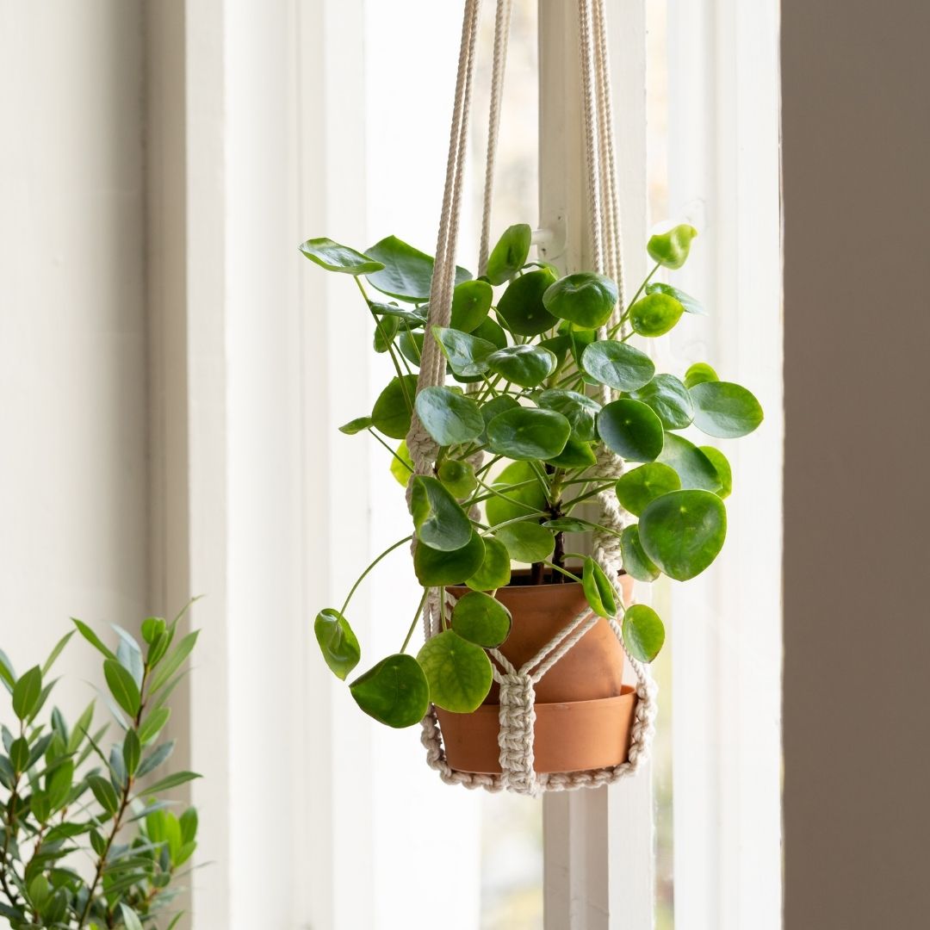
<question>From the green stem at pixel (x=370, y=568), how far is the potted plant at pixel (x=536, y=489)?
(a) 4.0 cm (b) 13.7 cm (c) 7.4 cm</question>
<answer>(b) 13.7 cm</answer>
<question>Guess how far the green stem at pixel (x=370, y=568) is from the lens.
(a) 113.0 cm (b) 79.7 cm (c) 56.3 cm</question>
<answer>(a) 113.0 cm</answer>
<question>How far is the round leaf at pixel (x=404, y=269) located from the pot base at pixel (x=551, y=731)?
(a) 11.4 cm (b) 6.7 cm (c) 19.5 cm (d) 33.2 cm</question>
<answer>(d) 33.2 cm</answer>
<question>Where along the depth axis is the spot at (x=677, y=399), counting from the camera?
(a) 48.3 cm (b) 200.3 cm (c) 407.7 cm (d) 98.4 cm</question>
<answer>(d) 98.4 cm</answer>
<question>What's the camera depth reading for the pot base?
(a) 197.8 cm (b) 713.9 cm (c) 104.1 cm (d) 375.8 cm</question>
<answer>(c) 104.1 cm</answer>
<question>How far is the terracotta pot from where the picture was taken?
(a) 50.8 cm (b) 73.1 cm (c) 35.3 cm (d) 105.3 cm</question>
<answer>(d) 105.3 cm</answer>
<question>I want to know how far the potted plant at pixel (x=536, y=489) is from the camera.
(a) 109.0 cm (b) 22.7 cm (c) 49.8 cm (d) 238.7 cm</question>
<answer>(a) 109.0 cm</answer>
